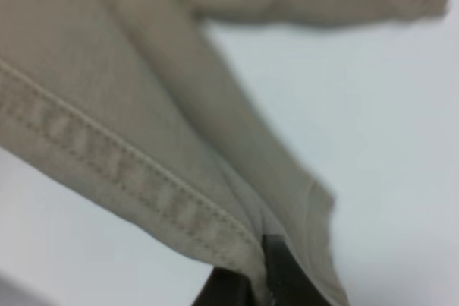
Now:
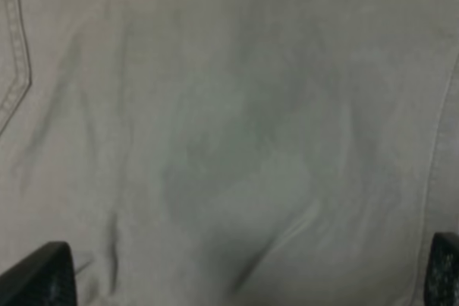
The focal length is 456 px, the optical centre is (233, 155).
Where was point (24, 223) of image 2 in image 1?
out of view
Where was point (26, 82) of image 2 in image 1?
out of view
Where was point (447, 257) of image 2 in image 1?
on the gripper
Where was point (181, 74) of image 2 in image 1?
out of view
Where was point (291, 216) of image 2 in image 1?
out of view
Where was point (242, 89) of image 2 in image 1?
out of view
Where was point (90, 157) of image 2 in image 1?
out of view
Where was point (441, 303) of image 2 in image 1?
on the gripper
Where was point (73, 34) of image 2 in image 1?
out of view
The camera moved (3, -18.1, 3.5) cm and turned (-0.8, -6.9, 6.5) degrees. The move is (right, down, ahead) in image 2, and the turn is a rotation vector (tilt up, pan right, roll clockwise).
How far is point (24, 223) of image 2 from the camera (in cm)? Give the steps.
In image 1: out of view, so can't triangulate
Depth ≈ 21.5 cm
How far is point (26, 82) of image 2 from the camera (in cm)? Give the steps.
In image 1: out of view, so can't triangulate
Depth ≈ 20.6 cm
